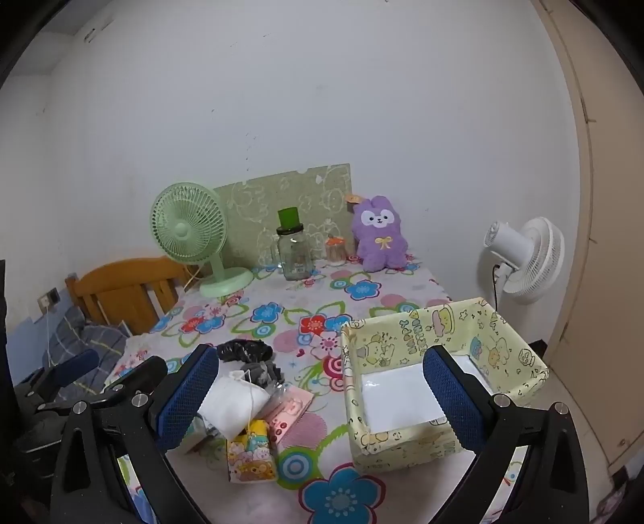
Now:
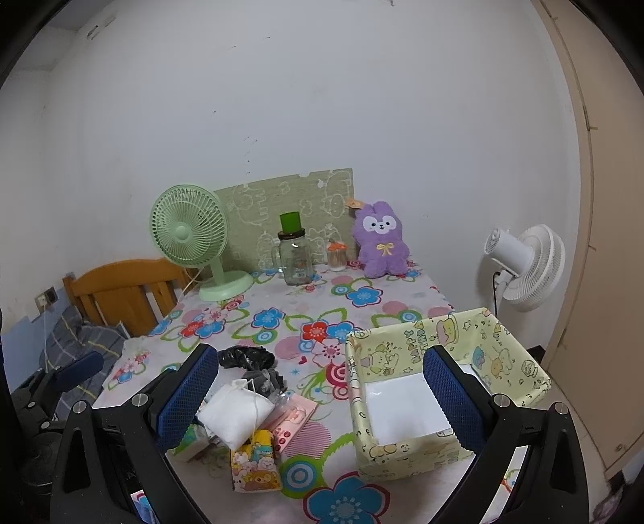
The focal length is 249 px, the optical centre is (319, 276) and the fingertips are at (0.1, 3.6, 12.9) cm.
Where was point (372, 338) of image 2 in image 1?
[367, 328]
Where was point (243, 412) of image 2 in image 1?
[239, 403]
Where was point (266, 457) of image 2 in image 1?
[262, 447]
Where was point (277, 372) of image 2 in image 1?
[274, 364]
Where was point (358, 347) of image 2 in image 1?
[352, 337]
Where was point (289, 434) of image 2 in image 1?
[285, 425]
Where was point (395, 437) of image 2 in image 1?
[390, 426]
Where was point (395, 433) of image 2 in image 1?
[390, 423]
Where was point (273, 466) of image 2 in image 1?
[269, 456]
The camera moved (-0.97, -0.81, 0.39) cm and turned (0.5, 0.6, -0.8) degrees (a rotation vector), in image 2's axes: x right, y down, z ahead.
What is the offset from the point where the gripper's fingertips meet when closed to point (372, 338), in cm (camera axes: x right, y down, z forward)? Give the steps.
In image 1: (367, 328)
Lens distortion: small
Without the rotation = (367, 328) rotated by (-0.5, -0.6, 0.8) degrees = (364, 331)
Parallax in x = 364 - 372 = -8 px, too small to triangulate
Estimated depth ≈ 28.1 cm
Right of the camera ≈ 6.2 cm
Down from the camera ≈ 7.3 cm
Offset = (right, down, depth) - fingertips = (6.2, 7.3, 28.1) - (0.1, 3.6, 12.9) = (6.1, 3.7, 15.2) cm
Would the fingertips close on that exact spot? no
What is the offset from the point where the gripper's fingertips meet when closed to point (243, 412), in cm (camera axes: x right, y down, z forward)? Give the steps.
In image 1: (239, 403)
Lens distortion: too large to triangulate
Estimated depth ≈ 22.4 cm
Right of the camera ≈ -8.0 cm
Down from the camera ≈ 14.3 cm
Offset = (right, down, depth) - fingertips = (-8.0, 14.3, 22.4) - (0.1, 3.6, 12.9) = (-8.1, 10.7, 9.5) cm
Would the fingertips close on that exact spot? no
